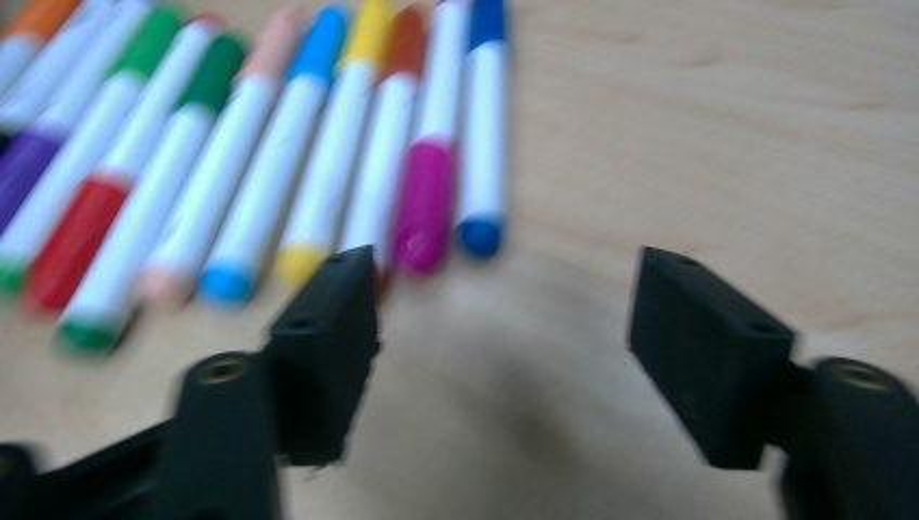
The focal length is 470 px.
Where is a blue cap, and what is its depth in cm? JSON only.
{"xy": [324, 42], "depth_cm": 18.8}
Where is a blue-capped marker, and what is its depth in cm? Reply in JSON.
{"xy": [484, 159], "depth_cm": 15.8}
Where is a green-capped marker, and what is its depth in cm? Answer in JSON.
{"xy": [96, 315], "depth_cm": 13.3}
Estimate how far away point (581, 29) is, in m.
0.21
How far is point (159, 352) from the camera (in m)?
0.14
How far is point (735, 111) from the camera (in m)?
0.19
